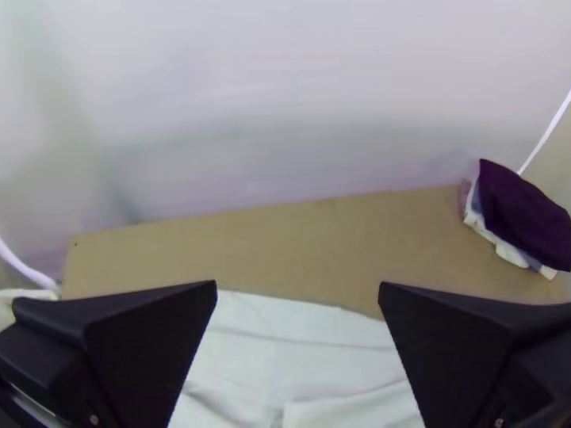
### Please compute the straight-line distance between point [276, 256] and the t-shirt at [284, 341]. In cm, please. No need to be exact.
16 cm

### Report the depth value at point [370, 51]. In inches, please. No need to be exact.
16 in

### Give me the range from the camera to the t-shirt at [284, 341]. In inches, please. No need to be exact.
16 in

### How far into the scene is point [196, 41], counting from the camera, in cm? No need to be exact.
34 cm

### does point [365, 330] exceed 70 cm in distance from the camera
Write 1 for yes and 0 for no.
0

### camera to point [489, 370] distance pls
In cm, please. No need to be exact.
4 cm

